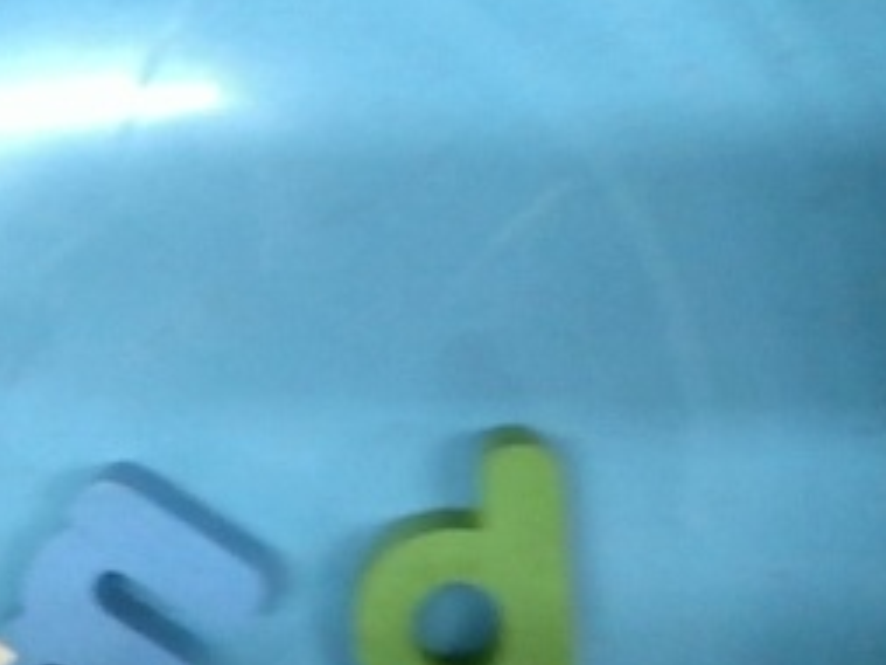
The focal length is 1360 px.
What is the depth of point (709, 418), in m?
0.150
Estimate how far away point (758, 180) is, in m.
0.142
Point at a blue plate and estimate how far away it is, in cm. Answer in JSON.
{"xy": [348, 33], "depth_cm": 14.4}
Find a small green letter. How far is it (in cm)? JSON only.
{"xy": [495, 558], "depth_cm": 14.8}
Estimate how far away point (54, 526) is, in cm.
16.2
